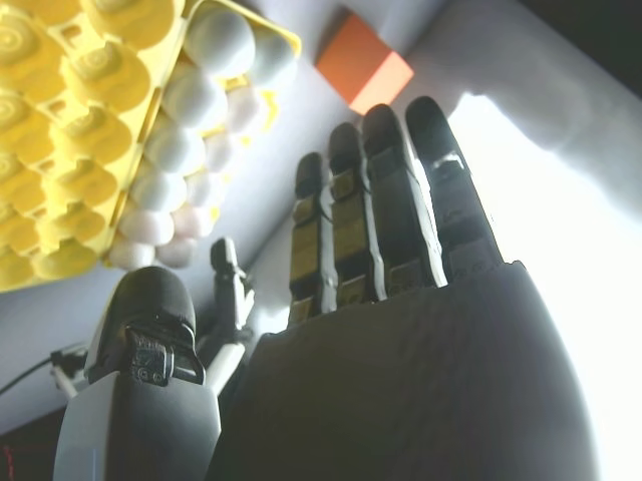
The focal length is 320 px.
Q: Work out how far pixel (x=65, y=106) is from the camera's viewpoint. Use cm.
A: 14.7 centimetres
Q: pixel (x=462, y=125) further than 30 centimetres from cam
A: yes
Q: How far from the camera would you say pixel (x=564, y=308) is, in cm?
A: 43.7 centimetres
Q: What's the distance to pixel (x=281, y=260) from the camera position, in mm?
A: 636 millimetres
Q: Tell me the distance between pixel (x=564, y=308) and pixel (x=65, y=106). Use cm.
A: 53.8 centimetres
